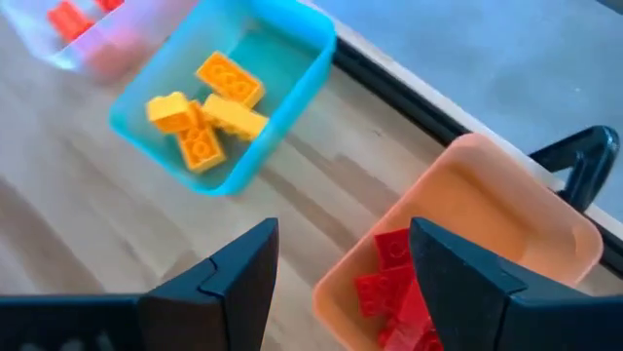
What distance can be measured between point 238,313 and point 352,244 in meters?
0.239

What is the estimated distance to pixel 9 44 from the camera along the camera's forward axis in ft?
1.222

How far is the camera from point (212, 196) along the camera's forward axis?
0.316 m

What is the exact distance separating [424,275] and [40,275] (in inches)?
14.87

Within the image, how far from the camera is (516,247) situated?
286mm

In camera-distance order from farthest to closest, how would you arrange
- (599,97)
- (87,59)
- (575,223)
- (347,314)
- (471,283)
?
(599,97) → (87,59) → (347,314) → (575,223) → (471,283)

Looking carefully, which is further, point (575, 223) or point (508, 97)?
point (508, 97)

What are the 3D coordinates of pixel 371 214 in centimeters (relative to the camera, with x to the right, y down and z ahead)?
(5.1, 3.5, 30.3)

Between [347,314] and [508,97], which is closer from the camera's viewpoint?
[347,314]

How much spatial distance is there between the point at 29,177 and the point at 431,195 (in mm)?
416

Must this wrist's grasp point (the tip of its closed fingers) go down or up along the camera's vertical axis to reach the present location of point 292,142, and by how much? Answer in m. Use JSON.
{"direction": "up", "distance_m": 0.053}

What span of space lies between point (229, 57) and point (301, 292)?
0.259m

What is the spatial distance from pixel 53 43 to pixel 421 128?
40.9cm

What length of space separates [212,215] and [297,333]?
0.447 feet

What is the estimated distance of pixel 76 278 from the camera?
0.304 metres

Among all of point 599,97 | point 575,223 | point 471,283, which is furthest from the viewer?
point 599,97

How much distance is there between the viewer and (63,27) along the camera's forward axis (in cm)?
34.5

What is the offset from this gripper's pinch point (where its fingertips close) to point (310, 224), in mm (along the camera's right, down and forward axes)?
(-18, 27, 195)

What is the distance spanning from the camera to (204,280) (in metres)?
0.064

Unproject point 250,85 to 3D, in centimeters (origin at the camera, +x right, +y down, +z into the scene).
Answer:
(-6.7, -9.2, 31.7)

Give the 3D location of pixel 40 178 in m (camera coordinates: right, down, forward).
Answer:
(-0.294, 0.002, 0.331)

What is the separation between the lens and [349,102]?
1.083ft

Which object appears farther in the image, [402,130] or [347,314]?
[402,130]

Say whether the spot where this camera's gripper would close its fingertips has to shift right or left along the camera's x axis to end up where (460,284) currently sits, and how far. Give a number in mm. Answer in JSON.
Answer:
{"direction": "right", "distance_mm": 24}

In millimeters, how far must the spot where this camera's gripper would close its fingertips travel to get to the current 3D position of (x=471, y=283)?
46

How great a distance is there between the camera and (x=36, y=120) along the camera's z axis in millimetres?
347

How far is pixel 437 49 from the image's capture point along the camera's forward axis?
4.207ft
